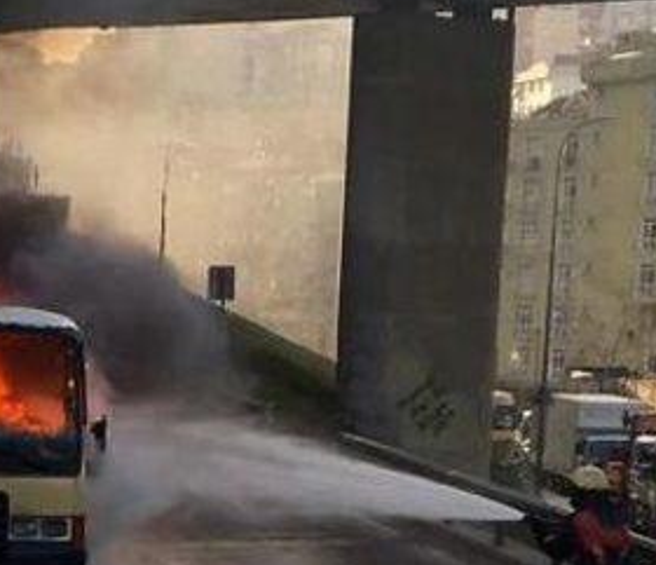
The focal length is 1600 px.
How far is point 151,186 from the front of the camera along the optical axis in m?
35.7

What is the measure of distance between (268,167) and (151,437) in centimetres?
4370

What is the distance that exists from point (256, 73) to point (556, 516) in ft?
160

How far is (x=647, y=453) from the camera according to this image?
27.1m

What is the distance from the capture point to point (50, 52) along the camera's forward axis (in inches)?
1062

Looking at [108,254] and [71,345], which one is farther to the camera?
[108,254]

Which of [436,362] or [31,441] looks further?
[436,362]

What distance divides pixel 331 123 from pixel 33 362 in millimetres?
55667

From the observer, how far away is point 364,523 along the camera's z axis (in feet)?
60.5

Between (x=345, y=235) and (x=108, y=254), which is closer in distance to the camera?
(x=108, y=254)

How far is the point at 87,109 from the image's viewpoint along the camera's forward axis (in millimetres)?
29004

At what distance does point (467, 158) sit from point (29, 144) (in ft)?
25.1

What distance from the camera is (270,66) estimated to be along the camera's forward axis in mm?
60287

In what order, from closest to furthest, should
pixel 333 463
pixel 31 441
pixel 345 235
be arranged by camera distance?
1. pixel 31 441
2. pixel 333 463
3. pixel 345 235

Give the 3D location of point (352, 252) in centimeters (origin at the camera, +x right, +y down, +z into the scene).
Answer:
(43, -54, 2859)

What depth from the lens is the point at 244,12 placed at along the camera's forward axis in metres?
31.2

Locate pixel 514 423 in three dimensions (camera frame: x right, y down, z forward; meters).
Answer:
(5.63, 4.26, 48.73)

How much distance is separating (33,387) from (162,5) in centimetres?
1864

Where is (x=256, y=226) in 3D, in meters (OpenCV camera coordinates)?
(-2.96, -2.32, 66.26)

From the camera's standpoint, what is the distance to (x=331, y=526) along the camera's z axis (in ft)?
58.9

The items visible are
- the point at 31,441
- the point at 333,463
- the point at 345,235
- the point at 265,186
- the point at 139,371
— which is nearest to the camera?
the point at 31,441

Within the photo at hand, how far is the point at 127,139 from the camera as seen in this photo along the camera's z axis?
96.2ft

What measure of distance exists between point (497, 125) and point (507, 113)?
0.90ft
